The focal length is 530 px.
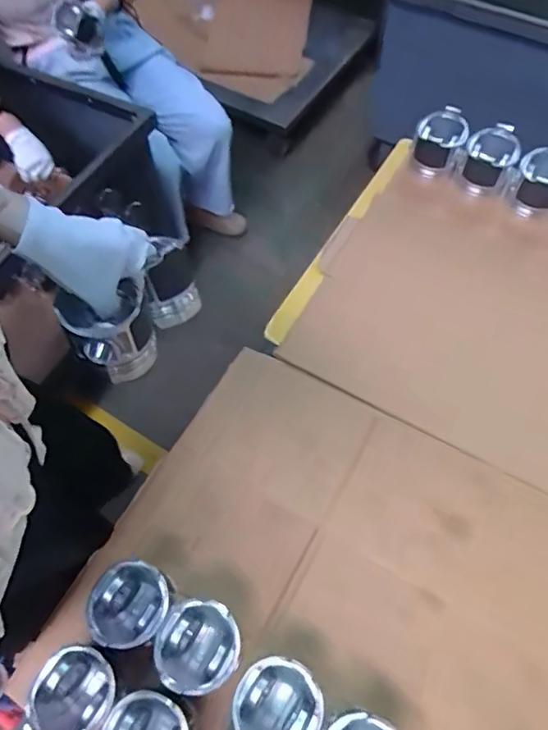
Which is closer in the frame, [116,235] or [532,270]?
[116,235]

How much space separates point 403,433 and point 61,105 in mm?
1104

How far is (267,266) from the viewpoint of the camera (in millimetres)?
1871

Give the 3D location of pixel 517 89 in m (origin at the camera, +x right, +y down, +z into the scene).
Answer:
(0.659, -0.746, 1.428)

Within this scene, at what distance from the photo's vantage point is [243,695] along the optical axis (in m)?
0.48

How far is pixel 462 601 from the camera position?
605 millimetres

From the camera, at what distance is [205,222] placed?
1.85 metres

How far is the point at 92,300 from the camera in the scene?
50.4 cm

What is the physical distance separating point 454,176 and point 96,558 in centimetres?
78.3

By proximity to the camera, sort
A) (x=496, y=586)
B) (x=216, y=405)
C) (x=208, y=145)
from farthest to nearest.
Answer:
(x=208, y=145) → (x=216, y=405) → (x=496, y=586)

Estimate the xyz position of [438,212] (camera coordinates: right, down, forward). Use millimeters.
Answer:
(269, -249, 862)

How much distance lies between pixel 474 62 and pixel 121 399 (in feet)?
4.26

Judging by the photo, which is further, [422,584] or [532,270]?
[532,270]

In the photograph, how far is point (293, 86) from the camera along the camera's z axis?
6.456 ft

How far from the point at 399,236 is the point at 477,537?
1.535ft

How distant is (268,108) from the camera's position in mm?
1959

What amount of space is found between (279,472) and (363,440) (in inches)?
4.72

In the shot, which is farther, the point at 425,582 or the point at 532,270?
the point at 532,270

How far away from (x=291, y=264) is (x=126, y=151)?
2.462ft

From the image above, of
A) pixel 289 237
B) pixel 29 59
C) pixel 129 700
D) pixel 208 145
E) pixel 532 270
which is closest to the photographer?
pixel 129 700

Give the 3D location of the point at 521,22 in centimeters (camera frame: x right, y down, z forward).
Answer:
(60.3, -83.5, 128.5)

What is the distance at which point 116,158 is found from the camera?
1.25m

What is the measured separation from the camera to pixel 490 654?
1.891ft
